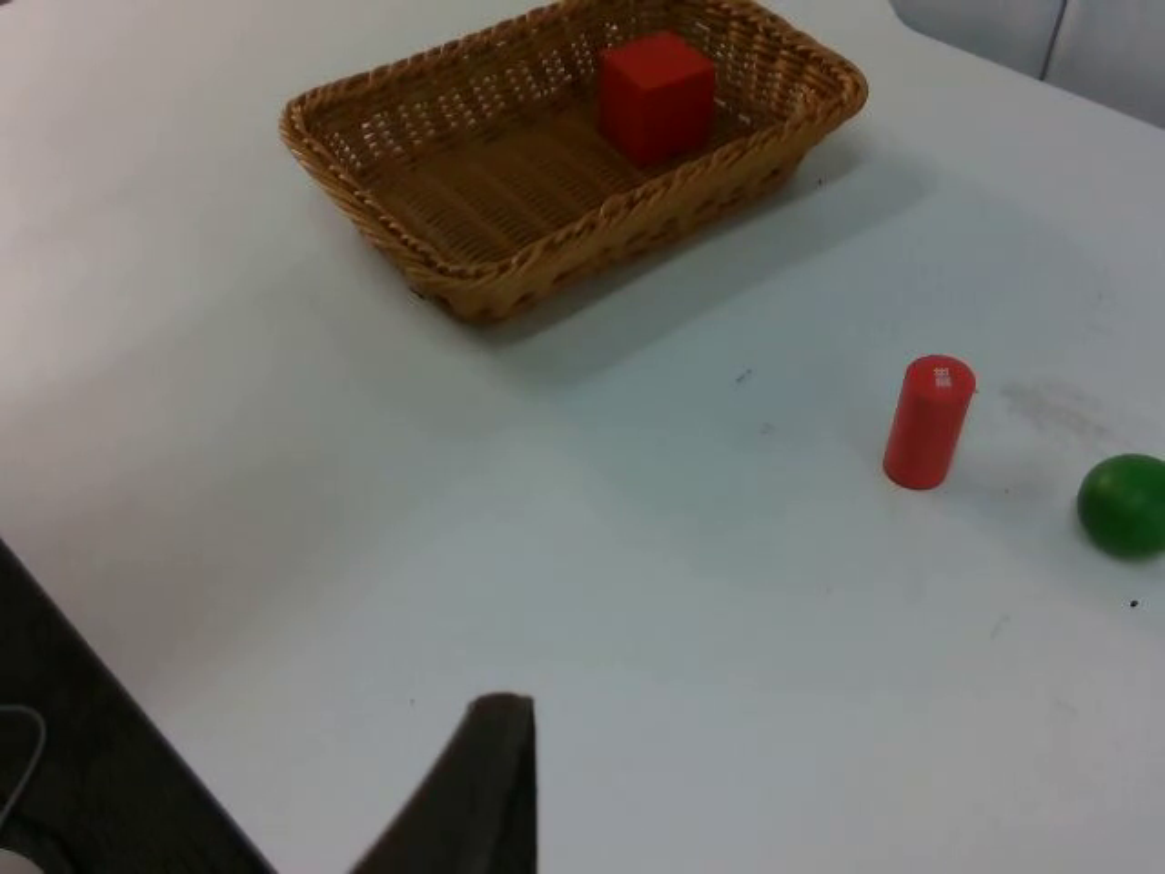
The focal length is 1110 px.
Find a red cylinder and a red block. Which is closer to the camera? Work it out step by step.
Red cylinder: at (940, 383), depth ≈ 47.6 cm
Red block: at (658, 82), depth ≈ 62.4 cm
Depths: 47.6 < 62.4
Closer to the camera: red cylinder
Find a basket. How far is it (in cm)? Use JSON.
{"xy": [463, 153], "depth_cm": 67.7}
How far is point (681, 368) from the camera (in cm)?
57.0
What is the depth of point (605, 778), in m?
0.421
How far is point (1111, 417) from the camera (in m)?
0.543
